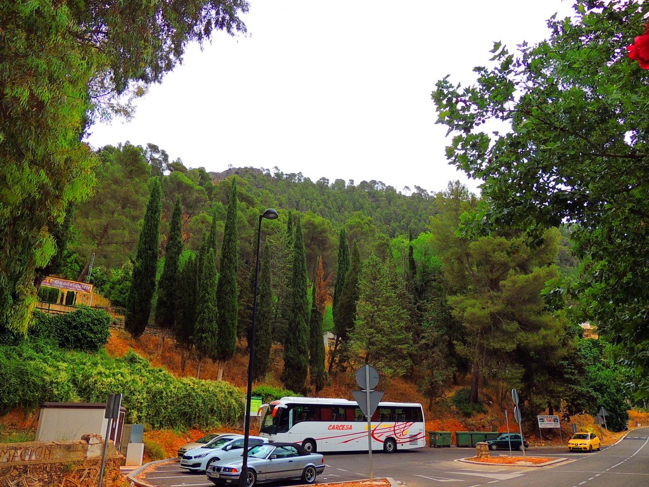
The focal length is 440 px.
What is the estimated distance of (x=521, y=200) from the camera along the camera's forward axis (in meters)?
6.89

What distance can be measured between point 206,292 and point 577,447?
1061 inches

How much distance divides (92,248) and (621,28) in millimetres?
33129

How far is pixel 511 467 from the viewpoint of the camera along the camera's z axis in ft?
60.6

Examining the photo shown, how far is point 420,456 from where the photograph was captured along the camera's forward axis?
24.2 m

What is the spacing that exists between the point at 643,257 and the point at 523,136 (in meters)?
2.64

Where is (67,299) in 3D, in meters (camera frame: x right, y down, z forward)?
(-19.75, 4.31, 34.03)

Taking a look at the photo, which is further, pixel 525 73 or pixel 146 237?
pixel 146 237

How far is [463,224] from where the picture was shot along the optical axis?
770cm

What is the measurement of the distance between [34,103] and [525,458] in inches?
898

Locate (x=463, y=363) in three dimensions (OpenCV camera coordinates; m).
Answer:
(13.80, 11.91, 43.91)

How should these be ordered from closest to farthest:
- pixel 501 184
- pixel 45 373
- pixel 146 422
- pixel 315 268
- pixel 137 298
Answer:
pixel 501 184
pixel 45 373
pixel 146 422
pixel 137 298
pixel 315 268

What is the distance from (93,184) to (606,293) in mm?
9451

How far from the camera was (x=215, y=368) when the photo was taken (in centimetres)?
3600

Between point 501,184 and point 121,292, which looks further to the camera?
point 121,292

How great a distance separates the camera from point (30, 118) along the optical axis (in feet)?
23.6

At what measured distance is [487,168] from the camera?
7172mm

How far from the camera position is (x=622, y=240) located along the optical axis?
24.4ft

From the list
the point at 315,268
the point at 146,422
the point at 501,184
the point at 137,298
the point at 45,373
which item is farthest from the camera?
the point at 315,268

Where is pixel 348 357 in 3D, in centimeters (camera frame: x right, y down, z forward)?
(224, 1050, 4066)

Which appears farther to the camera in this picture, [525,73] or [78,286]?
[78,286]

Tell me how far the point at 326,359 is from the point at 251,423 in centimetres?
2492

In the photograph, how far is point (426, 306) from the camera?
42375 millimetres
